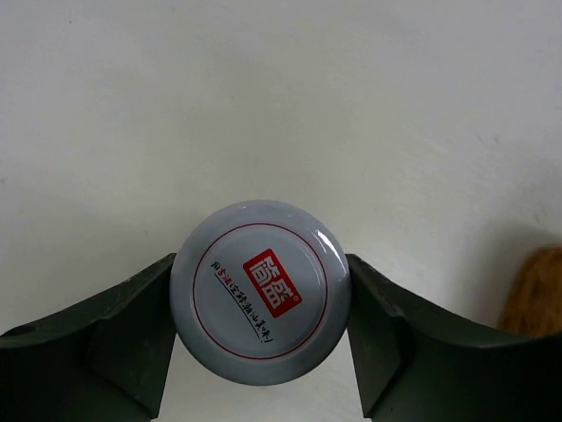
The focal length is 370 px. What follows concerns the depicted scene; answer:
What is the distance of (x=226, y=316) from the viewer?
0.119m

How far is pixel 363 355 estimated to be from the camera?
0.369ft

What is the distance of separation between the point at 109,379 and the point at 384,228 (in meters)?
0.191

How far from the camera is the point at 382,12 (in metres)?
0.268

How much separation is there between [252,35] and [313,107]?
6.8cm

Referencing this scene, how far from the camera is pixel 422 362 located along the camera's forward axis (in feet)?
0.221

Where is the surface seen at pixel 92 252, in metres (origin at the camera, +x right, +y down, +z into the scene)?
(-0.117, 0.026, 0.226)

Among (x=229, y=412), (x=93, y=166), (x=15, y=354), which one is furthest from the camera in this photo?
(x=93, y=166)

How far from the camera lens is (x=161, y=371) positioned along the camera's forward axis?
4.59 inches

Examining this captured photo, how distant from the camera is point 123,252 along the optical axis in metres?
0.227

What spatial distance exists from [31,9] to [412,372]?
1.048 ft

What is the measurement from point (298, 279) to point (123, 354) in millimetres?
57

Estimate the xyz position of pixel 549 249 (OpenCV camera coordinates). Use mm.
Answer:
(171, 25, 236)

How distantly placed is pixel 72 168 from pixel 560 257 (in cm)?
30.5

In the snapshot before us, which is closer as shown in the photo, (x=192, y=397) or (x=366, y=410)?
(x=366, y=410)

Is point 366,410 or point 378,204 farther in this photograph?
point 378,204

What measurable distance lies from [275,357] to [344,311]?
27 millimetres

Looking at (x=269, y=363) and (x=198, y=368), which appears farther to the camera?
(x=198, y=368)

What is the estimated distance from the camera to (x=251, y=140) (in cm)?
24.5

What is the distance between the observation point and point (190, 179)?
0.780ft

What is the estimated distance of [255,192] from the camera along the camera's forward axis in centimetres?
23.8

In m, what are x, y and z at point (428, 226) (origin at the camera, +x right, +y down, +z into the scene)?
(0.095, 0.010, 0.240)

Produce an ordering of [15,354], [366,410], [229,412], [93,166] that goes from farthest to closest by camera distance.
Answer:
[93,166] → [229,412] → [366,410] → [15,354]
